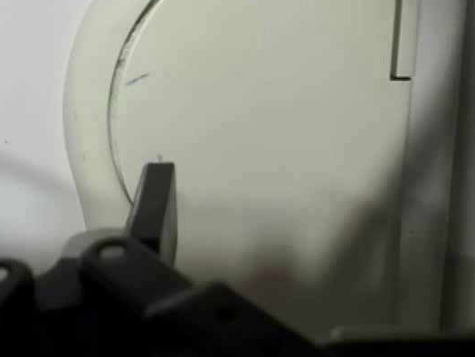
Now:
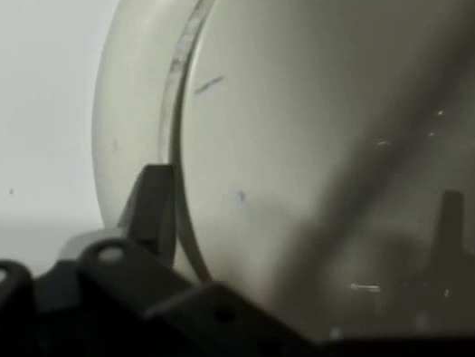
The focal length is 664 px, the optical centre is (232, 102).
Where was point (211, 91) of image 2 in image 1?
[139, 84]
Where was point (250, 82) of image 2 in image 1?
[174, 77]
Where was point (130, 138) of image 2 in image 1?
[84, 111]
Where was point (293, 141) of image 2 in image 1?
[209, 121]
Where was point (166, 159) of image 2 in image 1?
[109, 128]
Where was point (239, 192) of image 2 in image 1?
[164, 155]
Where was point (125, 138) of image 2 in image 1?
[81, 111]
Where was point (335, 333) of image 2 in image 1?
on the gripper
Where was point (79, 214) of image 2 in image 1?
[49, 160]
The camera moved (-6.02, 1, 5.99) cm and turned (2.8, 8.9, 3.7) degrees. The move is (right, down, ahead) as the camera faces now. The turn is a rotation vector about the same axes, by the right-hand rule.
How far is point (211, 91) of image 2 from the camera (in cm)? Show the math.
Same point in image 1: (139, 84)
Lens distortion: small
With the camera's turn undone = (139, 84) rotated by (-2.8, -8.9, -3.7) degrees = (31, 126)
Disparity in x = 31 - 211 = -180 px
Pixels from centre = 31 - 232 = -201 px
Depth = (focal length * move right - pixels from centre * move ahead) / disparity = (664 * (-6.02) - (-201) * 5.99) / (-180) = (-3997.28 - (-1203.99)) / (-180) = -2793.29 / (-180) = 15.5 cm
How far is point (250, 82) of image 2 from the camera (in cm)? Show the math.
Same point in image 1: (174, 77)
Lens distortion: small
With the camera's turn undone = (174, 77) rotated by (-2.8, -8.9, -3.7) degrees = (67, 117)
Disparity in x = 67 - 250 = -183 px
Pixels from centre = 67 - 232 = -165 px
Depth = (focal length * move right - pixels from centre * move ahead) / disparity = (664 * (-6.02) - (-165) * 5.99) / (-183) = (-3997.28 - (-988.35)) / (-183) = -3008.93 / (-183) = 16.4 cm
